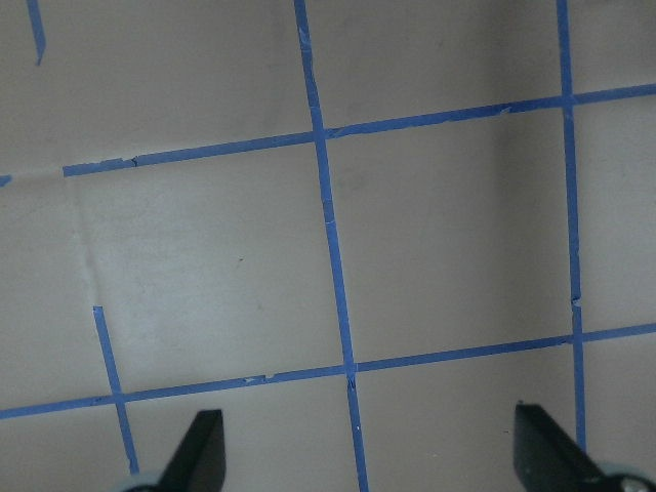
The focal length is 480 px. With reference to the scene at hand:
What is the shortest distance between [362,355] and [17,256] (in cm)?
36.2

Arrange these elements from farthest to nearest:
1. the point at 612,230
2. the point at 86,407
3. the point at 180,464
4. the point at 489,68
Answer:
the point at 86,407, the point at 612,230, the point at 489,68, the point at 180,464

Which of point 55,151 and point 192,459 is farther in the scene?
point 55,151

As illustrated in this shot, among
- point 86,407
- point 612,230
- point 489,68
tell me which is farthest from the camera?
point 86,407

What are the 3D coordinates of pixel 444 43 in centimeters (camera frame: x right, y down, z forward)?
(10.6, -18.7, 44.1)

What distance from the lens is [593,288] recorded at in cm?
48.5

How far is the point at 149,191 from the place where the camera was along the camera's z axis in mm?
464

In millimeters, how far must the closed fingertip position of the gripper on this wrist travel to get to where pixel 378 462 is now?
403

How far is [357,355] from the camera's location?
0.50 m

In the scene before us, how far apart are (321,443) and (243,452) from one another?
0.279 ft

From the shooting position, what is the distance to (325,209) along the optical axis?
46.9 cm

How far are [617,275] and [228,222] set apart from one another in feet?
1.30

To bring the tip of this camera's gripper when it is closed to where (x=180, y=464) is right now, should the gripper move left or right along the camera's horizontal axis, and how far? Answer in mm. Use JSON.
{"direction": "left", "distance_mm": 47}

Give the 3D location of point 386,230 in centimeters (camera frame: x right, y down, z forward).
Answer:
(5.6, -1.6, 47.3)

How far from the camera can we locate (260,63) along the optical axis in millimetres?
443

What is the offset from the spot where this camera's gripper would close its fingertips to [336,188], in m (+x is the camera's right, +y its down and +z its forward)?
(-0.005, -0.114, 0.305)

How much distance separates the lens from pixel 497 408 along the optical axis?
509 millimetres

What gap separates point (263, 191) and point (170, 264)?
0.12 metres

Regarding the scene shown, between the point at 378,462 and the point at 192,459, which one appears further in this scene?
the point at 378,462

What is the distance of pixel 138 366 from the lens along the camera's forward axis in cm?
49.7

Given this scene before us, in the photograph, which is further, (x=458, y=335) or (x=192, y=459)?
(x=458, y=335)

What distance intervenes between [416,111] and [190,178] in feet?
0.74

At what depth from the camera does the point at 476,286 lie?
0.48m

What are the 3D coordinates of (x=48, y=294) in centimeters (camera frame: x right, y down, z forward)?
(-28.6, 4.9, 48.3)

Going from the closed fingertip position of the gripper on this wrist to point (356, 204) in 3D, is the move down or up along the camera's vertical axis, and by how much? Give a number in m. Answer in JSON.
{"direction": "up", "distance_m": 0.098}

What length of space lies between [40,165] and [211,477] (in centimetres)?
43.5

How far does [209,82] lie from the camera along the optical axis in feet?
1.46
